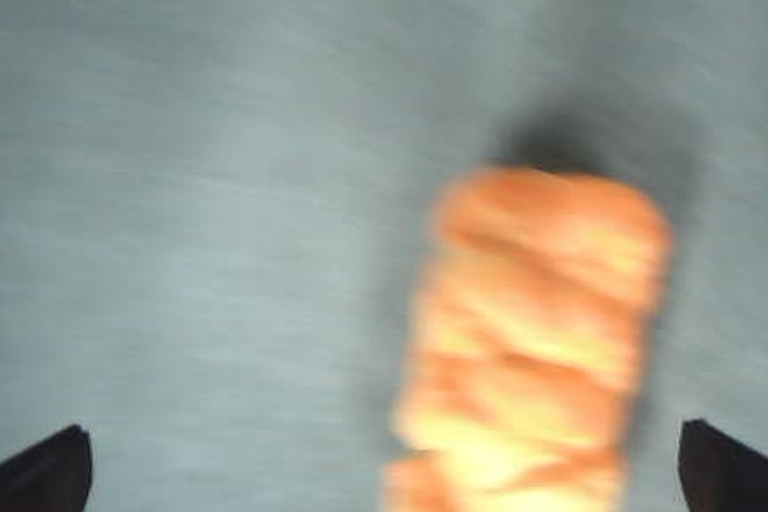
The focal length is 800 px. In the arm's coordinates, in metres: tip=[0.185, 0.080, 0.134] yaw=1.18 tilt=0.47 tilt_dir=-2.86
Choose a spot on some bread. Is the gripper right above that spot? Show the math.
Bread: at (530, 382)
Going straight down, the gripper lands at: (489, 369)
Offset right in the picture: about 0.011 m
Offset up in the picture: about -0.002 m
Picture right, in the arm's axes = (cos(yaw), sin(yaw)) = (cos(1.18), sin(1.18)) = (0.381, 0.925)
Picture up, in the arm's axes = (-sin(yaw), cos(yaw)) = (-0.925, 0.381)
Move = offset right * picture right + offset up * picture up = 0.011 * (0.381, 0.925) + (-0.002) * (-0.925, 0.381) = (0.006, 0.009) m
Target = tip + move = (0.185, 0.080) + (0.006, 0.009) = (0.191, 0.089) m
Distance to move = sqrt(0.006^2 + 0.009^2) = 0.011 m
Lined up (within 0.02 m)? 0.011 < 0.02, so yes
